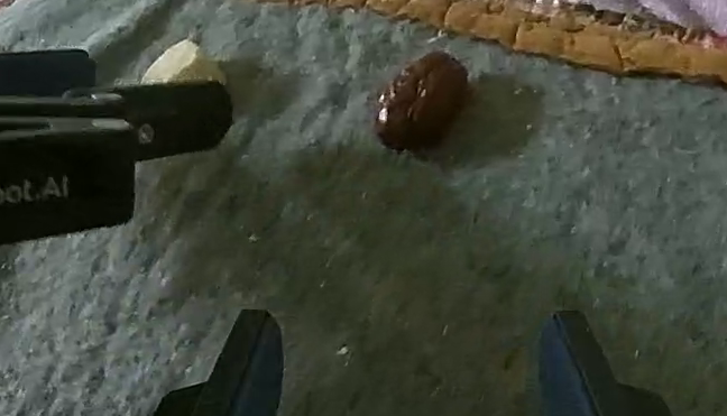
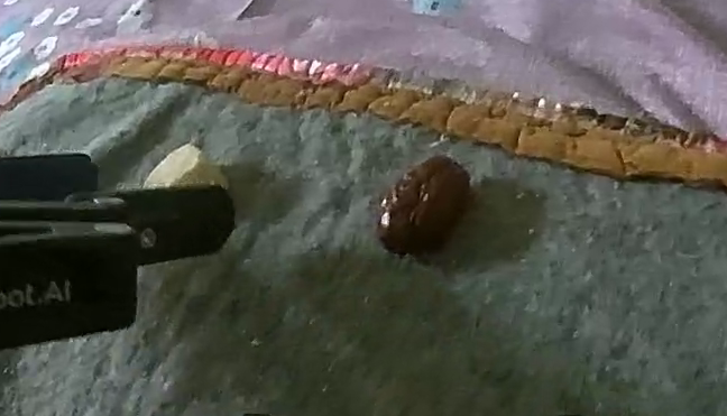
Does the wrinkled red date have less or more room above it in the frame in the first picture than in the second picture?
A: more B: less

B

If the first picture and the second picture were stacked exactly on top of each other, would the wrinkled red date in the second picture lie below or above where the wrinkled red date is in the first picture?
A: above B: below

B

